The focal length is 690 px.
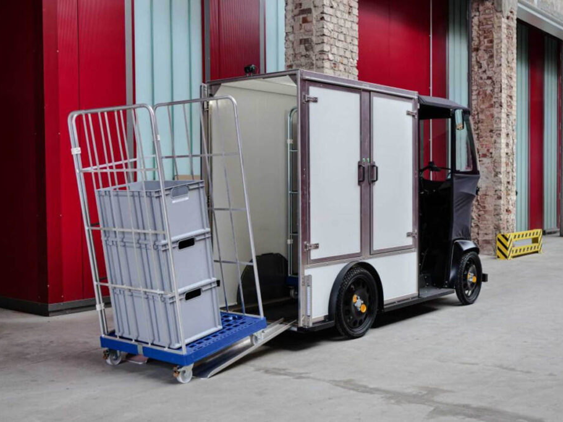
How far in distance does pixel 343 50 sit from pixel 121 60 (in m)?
2.85

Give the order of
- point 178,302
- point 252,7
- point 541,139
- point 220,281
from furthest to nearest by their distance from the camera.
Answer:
point 541,139, point 252,7, point 220,281, point 178,302

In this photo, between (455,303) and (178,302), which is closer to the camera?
(178,302)

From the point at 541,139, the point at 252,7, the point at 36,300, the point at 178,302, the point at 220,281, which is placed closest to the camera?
the point at 178,302

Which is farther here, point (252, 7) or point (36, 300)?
point (252, 7)

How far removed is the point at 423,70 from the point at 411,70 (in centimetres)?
49

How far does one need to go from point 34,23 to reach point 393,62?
7.00 meters

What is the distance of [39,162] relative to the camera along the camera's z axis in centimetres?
740

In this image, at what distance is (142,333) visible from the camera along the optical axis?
5120mm

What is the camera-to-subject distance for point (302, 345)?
19.8 ft

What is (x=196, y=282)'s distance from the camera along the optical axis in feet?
16.8

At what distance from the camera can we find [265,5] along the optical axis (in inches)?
377

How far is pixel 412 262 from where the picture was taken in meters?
7.07

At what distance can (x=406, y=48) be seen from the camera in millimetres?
12992

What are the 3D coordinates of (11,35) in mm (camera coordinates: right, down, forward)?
(-2971, -1931, 7678)

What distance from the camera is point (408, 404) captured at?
14.3 feet

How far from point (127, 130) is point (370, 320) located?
12.1ft

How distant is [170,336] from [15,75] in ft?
13.8

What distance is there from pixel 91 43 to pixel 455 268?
4.77 m

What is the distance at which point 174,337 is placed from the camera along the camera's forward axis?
4.90 m

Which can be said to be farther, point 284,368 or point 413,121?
point 413,121

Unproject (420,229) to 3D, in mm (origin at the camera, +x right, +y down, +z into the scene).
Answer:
(1588, 212, 7888)

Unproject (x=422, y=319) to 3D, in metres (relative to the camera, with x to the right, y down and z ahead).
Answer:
(1.48, 1.14, 7.25)
